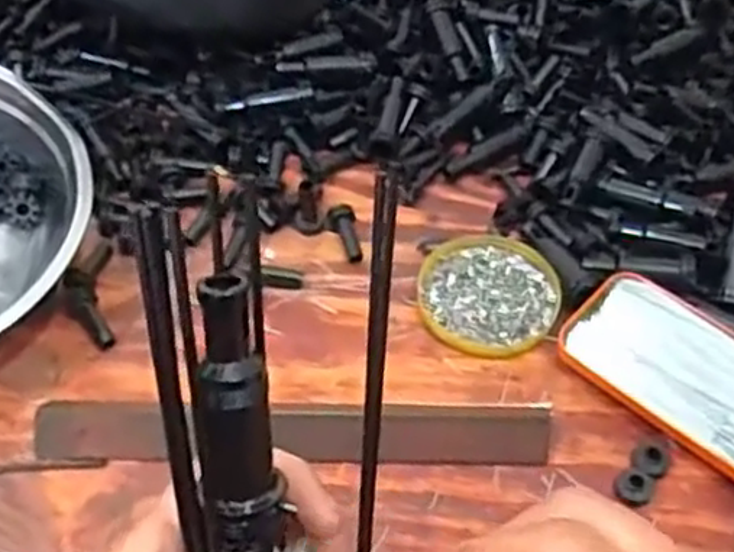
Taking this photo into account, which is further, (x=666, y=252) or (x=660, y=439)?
(x=666, y=252)

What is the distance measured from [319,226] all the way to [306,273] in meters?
0.04

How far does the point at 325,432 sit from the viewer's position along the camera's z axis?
0.50 meters

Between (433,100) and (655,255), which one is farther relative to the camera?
(433,100)

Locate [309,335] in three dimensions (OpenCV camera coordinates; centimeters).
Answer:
(-3.4, 3.4, 53.7)

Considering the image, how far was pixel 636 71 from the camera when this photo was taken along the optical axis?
0.67 m

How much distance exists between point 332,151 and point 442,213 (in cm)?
9.0

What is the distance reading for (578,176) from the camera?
58.9 centimetres

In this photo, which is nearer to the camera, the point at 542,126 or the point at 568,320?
the point at 568,320

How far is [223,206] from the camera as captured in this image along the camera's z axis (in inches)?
23.43

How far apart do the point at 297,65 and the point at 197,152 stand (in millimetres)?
97

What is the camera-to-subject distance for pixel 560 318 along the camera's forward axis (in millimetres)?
538

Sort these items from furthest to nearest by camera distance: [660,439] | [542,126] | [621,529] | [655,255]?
[542,126] > [655,255] > [660,439] > [621,529]

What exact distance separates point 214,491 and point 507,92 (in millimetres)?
473

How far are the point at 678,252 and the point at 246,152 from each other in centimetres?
28.6

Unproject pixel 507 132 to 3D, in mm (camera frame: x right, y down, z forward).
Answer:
(98, -100, 638)

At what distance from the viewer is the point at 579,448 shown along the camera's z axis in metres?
0.50

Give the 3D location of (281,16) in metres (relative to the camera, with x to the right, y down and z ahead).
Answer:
(-0.062, -0.188, 0.670)

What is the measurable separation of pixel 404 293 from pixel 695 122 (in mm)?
248

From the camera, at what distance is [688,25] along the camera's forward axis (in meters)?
0.68

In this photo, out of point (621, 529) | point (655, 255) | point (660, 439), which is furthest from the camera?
point (655, 255)

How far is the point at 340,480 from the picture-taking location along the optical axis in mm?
485

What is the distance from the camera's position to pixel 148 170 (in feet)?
1.99
